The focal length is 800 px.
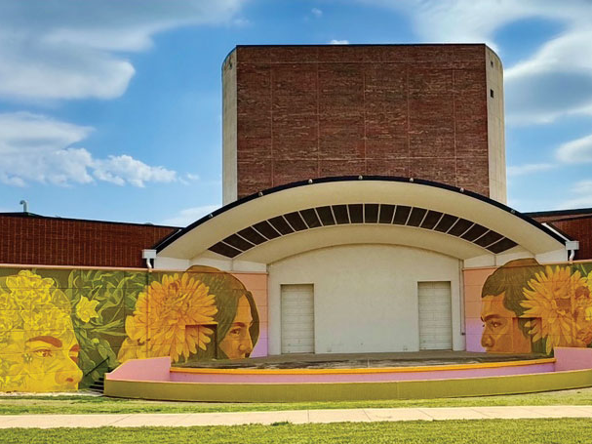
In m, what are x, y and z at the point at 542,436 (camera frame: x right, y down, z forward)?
(3.38, 2.94, 10.80)

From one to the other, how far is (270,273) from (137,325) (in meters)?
7.42

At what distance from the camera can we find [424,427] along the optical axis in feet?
39.6

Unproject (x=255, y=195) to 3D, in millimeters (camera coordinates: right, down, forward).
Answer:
(-1275, -830, 25323)

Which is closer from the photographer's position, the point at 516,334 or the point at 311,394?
the point at 311,394

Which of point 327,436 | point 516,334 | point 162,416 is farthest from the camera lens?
point 516,334

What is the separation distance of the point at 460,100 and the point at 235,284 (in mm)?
13069

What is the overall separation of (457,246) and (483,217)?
11.0 ft

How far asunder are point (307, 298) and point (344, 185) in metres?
7.03

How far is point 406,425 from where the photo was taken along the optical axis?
12.3 meters

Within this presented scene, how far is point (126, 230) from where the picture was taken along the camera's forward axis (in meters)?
24.6

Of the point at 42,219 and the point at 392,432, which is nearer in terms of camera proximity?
the point at 392,432

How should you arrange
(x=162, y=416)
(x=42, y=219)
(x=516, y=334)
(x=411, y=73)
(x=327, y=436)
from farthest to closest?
(x=411, y=73), (x=516, y=334), (x=42, y=219), (x=162, y=416), (x=327, y=436)

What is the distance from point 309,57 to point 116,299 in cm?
1537

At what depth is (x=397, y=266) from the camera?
1221 inches

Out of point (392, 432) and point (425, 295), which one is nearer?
point (392, 432)

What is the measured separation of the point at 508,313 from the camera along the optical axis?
90.9ft

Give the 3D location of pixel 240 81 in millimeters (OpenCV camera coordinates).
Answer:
(-2372, -6044, 34670)

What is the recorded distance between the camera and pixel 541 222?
24.6 metres

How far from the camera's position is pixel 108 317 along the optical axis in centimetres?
2376

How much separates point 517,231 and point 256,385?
10.9 meters

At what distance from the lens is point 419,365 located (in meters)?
23.3

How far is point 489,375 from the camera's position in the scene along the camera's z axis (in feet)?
71.4
